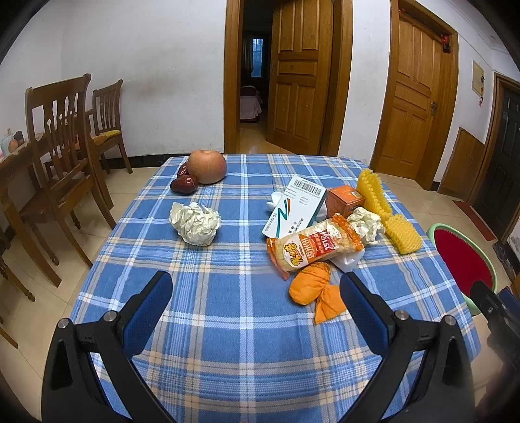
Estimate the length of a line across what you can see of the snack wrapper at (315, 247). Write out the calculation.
True size ≈ 3.9 cm
Edges: (307, 227), (320, 260)
Size in pixels = √((320 − 307)² + (260 − 227)²) = 35 px
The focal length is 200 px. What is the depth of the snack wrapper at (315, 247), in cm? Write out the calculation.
Depth = focal length × true size ÷ size in pixels = 200 × 3.9 ÷ 35 = 22.3 cm
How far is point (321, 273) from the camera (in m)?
0.196
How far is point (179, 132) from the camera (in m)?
1.535
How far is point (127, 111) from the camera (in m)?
1.346
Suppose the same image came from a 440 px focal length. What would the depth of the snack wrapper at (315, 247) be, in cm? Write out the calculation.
Depth = focal length × true size ÷ size in pixels = 440 × 3.9 ÷ 35 = 49.0 cm
